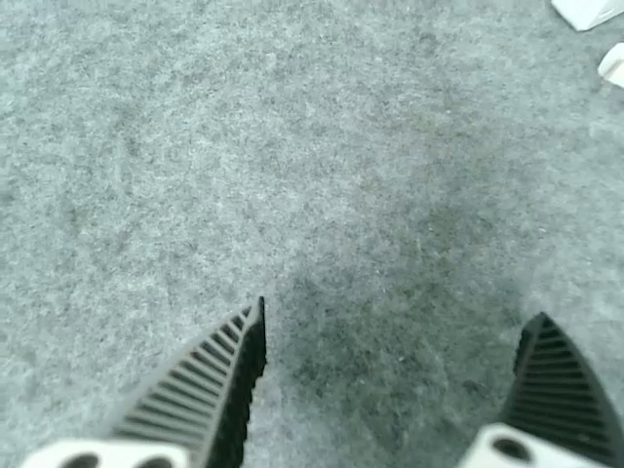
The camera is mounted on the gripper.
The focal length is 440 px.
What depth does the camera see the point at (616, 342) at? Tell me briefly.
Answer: Depth: 0.151 m.
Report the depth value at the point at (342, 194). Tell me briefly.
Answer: That's 0.173 m.
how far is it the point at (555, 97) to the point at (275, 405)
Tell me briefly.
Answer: About 0.163 m apart.
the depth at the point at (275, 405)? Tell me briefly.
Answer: I'd estimate 0.151 m.
